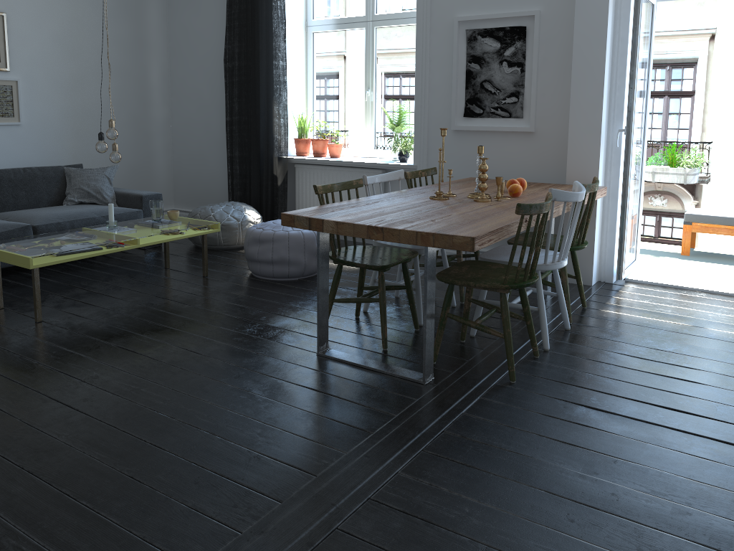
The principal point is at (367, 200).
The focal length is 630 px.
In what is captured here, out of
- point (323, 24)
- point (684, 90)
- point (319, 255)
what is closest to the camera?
point (319, 255)

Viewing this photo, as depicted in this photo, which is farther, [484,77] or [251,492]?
[484,77]

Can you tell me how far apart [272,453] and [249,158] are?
430cm

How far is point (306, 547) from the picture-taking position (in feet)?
5.77

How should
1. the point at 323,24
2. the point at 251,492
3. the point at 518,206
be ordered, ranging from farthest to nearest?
the point at 323,24
the point at 518,206
the point at 251,492

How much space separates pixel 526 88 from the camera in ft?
15.7

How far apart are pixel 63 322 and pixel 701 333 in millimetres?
3598

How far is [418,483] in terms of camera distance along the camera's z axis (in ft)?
6.80

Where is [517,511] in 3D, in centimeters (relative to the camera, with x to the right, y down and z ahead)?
(46, 95, 193)

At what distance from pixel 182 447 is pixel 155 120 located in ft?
17.0

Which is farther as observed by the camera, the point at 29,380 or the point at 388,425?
the point at 29,380

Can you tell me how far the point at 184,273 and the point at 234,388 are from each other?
6.96 ft

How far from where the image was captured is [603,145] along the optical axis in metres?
4.40

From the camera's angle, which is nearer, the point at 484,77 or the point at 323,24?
the point at 484,77

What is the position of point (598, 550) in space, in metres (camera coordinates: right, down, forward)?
(0.65, 0.97, 1.76)

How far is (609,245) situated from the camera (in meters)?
4.54

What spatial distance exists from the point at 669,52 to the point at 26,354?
1172cm

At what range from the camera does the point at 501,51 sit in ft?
15.9

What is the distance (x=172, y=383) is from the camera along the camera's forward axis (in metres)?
2.81

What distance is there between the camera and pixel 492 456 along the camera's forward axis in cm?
224

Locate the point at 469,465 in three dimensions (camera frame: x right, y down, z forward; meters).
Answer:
(0.35, 0.92, 2.18)

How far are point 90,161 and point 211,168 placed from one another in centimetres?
119

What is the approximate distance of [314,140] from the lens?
615 cm
